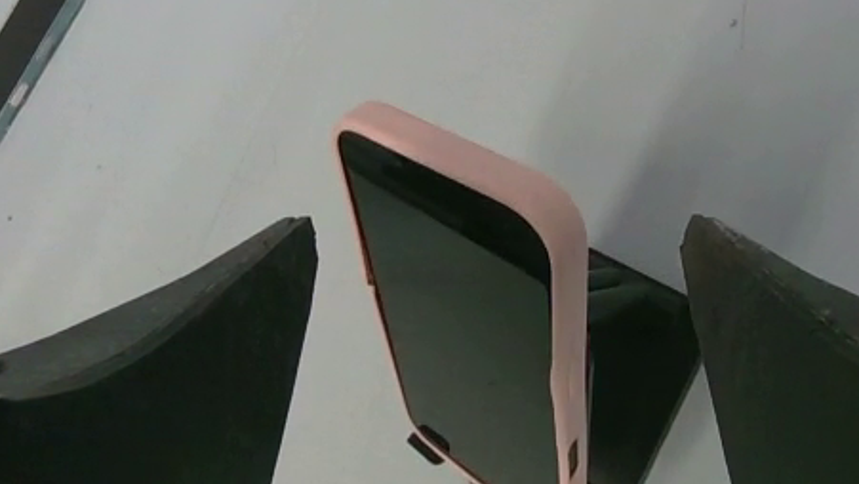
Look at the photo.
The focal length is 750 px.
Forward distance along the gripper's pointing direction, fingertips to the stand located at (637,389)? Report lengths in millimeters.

approx. 32 mm

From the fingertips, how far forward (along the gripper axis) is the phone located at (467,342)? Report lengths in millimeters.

approx. 6 mm

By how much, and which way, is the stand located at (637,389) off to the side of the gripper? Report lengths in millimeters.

55 mm right

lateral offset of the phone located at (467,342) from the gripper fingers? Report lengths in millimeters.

9 mm left

